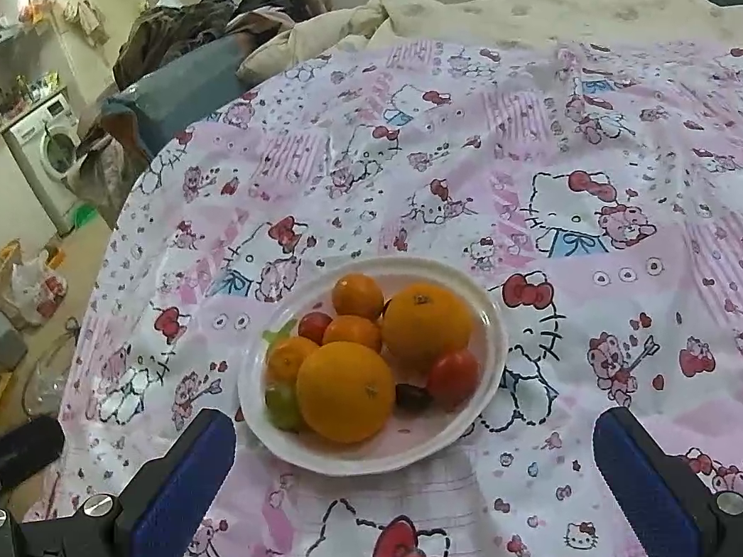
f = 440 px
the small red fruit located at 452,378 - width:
37 mm
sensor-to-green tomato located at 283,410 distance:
276 mm
